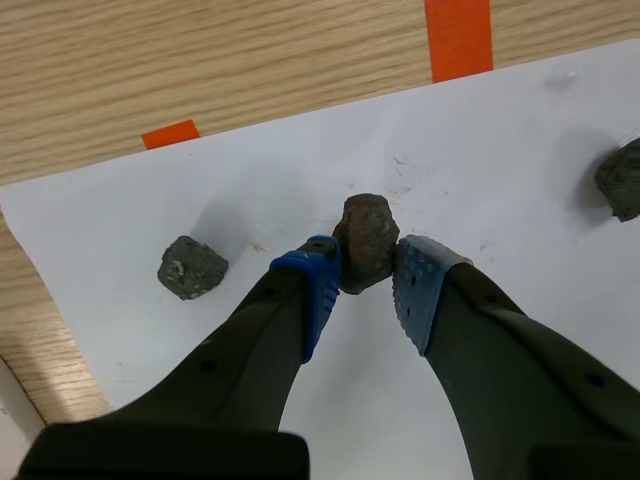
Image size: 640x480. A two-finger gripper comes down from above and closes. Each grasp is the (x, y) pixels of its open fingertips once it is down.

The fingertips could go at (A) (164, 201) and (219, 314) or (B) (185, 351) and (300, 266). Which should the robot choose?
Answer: A

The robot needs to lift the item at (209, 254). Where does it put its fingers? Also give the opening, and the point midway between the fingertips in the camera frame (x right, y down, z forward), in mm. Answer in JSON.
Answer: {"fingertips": [[161, 296], [231, 229]], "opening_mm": 41, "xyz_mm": [-49, 6, 149]}

